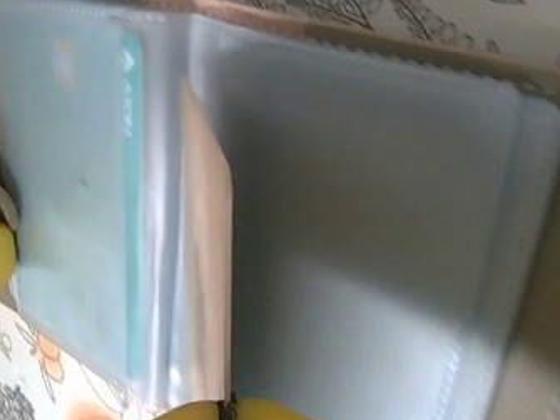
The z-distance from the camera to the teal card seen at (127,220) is 0.15 metres.
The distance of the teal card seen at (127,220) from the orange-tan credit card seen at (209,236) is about 0.03 metres.
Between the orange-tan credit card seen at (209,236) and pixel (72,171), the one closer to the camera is the orange-tan credit card seen at (209,236).
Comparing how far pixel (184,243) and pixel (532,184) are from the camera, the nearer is pixel (532,184).
